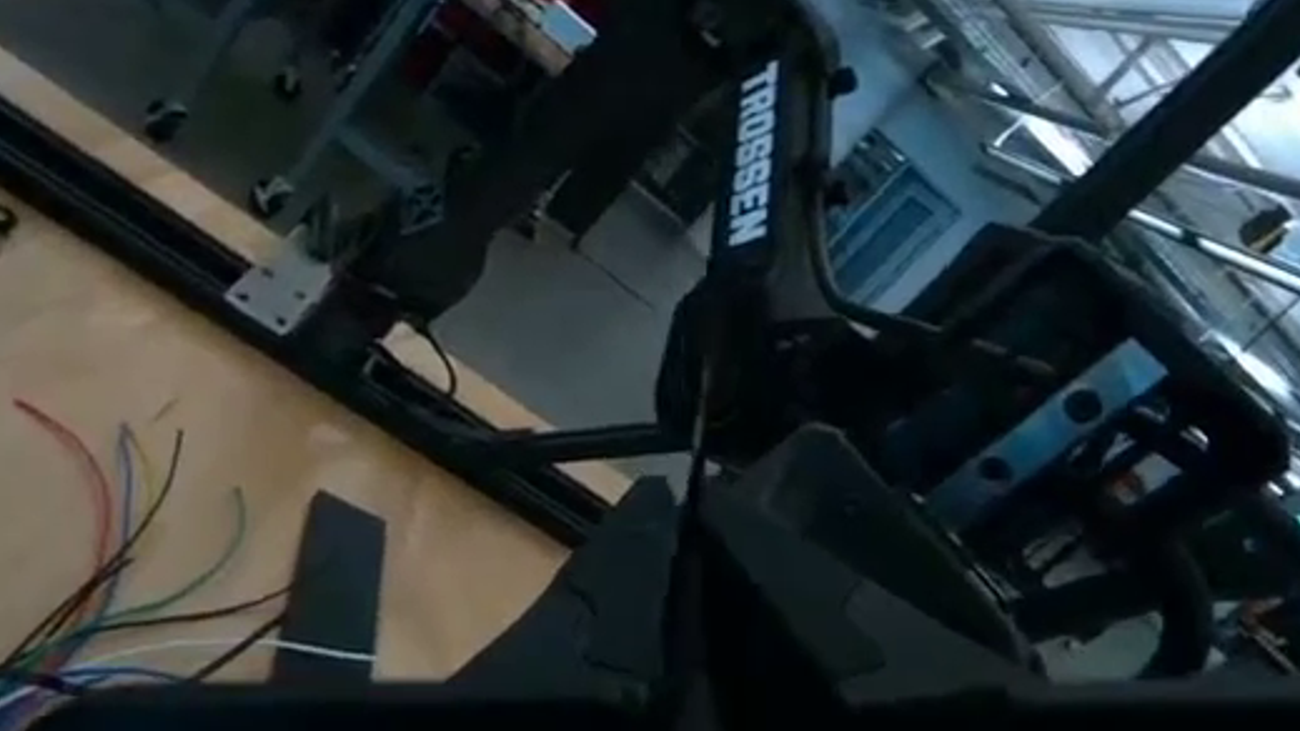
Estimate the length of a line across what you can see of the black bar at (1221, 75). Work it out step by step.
True span ≈ 4.2 cm
Edges: (1205, 57), (1247, 104)
Span in pixels = √((1247 − 1205)² + (104 − 57)²) = 63 px
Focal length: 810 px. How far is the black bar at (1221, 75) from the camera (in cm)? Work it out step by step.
Depth = focal length × true span / span in pixels = 810 × 4.2 / 63 = 54.0 cm
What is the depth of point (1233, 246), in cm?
419.8
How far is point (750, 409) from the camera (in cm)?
27.9
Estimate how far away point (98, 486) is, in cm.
41.8
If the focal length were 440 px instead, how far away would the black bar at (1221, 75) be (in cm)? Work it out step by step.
Depth = focal length × true span / span in pixels = 440 × 4.2 / 63 = 29.3 cm
